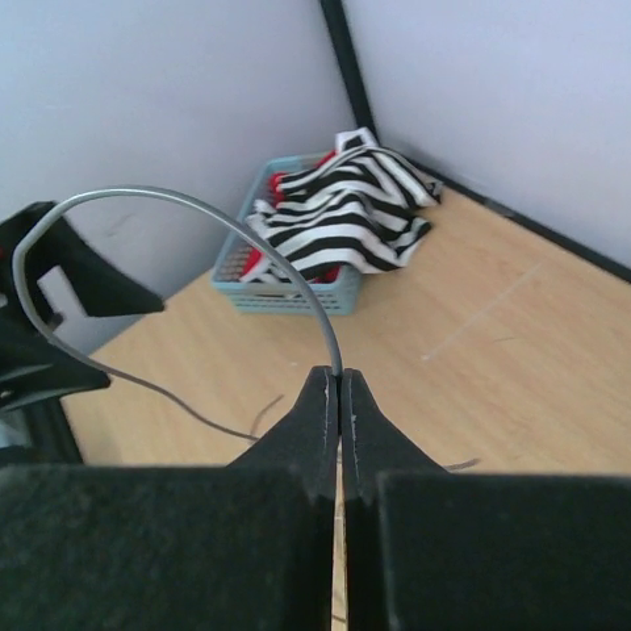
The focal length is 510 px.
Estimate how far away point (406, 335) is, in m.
0.702
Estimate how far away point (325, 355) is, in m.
0.719
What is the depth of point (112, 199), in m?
0.789
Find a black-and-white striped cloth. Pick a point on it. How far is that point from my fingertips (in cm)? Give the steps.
Where the fingertips would meet: pixel (340, 377), depth: about 14.9 cm
Black-and-white striped cloth: pixel (347, 210), depth: about 72.2 cm
Ahead = object depth - fingertip depth = 72.2 - 14.9 = 57.3 cm
Right of the fingertips: about -1.2 cm
Down from the fingertips: about -16.5 cm
Total distance = sqrt(ahead^2 + right^2 + down^2) = sqrt(57.3^2 + (-1.2)^2 + (-16.5)^2) = 59.6 cm
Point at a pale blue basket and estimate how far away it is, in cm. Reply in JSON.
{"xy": [249, 296], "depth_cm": 75.2}
